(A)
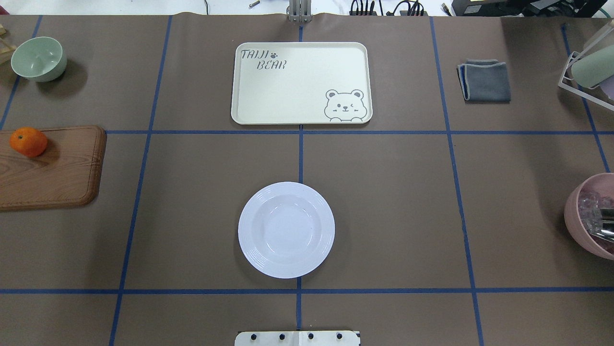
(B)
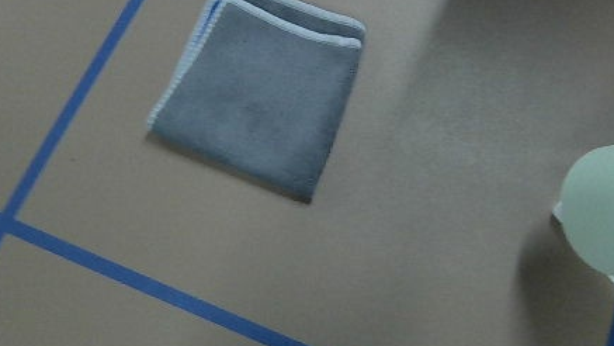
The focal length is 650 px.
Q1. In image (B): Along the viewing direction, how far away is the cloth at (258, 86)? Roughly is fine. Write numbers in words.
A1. Forty-six centimetres

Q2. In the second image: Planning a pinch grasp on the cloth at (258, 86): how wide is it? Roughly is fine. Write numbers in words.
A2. Thirteen centimetres

